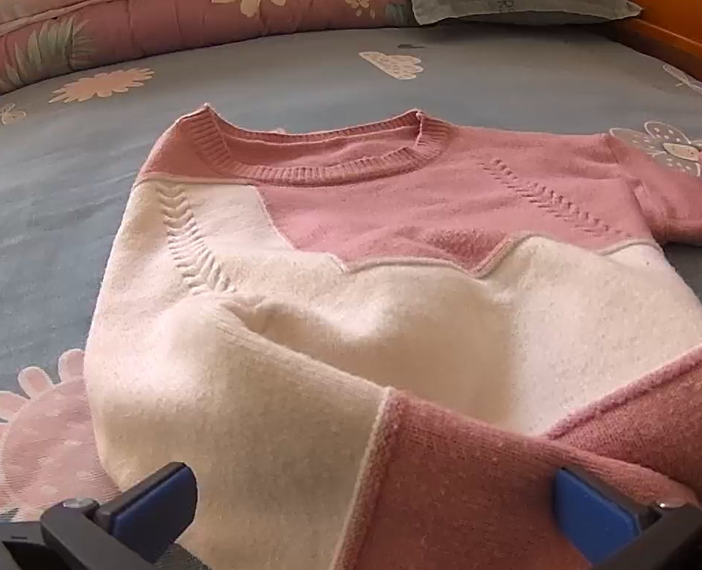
point (499, 38) ↔ point (105, 80) distance (centimetres): 61.1
point (105, 80) distance to camera (centimetres): 69.4
point (539, 150) camera range (centimetres): 44.4
distance from camera to point (64, 185) (centimetres): 43.3
sensor-to-point (152, 8) distance (centimetres): 76.5
camera depth of point (693, 137) (centimetres): 53.6
